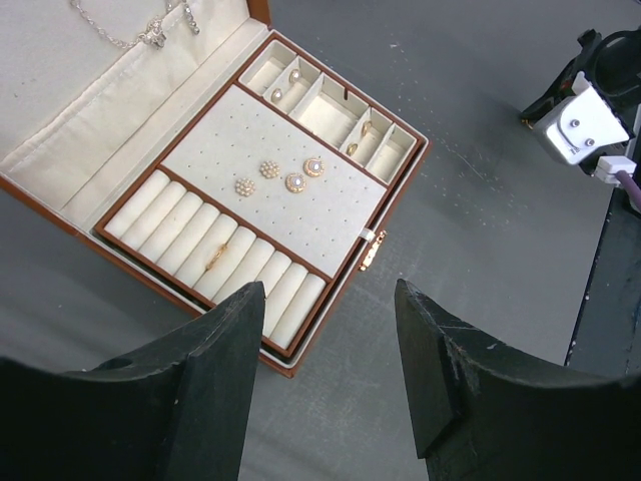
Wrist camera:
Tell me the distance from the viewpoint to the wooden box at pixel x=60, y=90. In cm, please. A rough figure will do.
22 cm.
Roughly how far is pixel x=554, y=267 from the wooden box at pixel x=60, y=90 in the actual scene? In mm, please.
454 mm.
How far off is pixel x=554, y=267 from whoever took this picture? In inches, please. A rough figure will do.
16 in.
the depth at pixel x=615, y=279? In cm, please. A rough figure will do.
43 cm.
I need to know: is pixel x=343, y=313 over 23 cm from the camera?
Yes.
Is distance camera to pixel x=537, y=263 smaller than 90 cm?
Yes.
